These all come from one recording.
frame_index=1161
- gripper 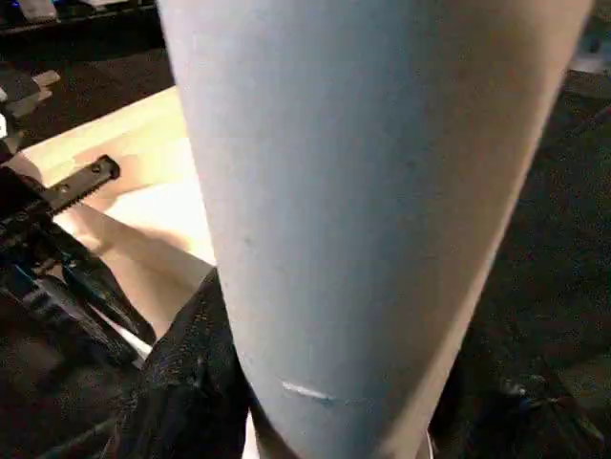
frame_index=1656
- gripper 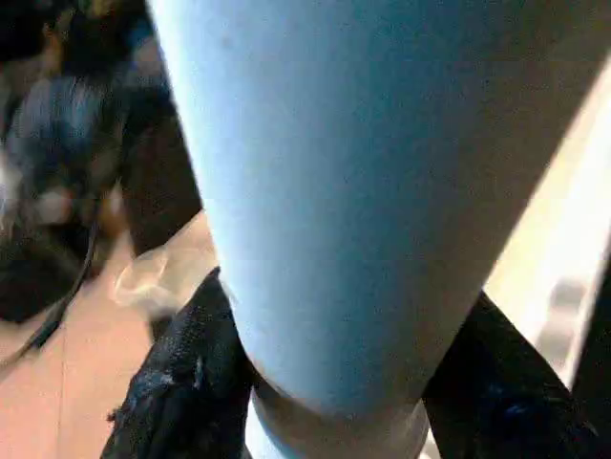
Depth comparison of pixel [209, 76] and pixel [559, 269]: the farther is pixel [559, 269].
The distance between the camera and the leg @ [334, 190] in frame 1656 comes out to 4cm.
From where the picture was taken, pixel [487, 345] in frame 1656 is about 7cm away.
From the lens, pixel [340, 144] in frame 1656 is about 4cm away.
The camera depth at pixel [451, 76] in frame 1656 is 3cm.
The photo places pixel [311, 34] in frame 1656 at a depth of 3cm.
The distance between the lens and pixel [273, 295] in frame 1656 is 5cm.
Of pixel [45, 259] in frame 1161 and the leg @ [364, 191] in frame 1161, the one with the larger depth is pixel [45, 259] in frame 1161.
